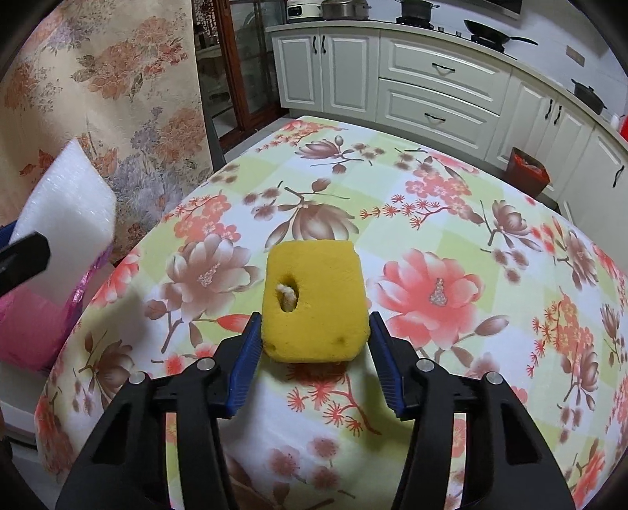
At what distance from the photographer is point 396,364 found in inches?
3.09

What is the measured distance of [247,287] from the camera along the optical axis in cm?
16.0

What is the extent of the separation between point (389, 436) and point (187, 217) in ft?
0.773

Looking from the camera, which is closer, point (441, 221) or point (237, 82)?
point (441, 221)

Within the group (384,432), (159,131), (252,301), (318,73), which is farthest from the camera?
(318,73)

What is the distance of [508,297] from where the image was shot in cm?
13.8

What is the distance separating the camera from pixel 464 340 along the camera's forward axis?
0.126 m

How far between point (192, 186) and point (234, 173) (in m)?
0.322

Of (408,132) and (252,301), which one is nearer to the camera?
(252,301)

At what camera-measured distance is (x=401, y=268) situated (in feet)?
0.527

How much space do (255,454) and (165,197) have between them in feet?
1.586

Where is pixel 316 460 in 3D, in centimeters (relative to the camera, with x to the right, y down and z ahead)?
(0.0, 10.6, 9.5)

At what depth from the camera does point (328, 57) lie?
1.105 meters

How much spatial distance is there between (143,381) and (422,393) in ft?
0.311

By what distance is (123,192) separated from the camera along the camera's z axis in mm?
312

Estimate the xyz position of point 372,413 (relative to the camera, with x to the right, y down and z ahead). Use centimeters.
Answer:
(3.1, 8.3, 10.9)

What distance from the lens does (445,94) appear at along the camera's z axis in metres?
0.953

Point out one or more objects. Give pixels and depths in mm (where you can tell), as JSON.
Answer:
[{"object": "foam block", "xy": [67, 208]}, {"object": "floral tablecloth", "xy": [432, 243], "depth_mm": 171}, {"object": "yellow sponge", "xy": [314, 302], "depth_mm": 118}]
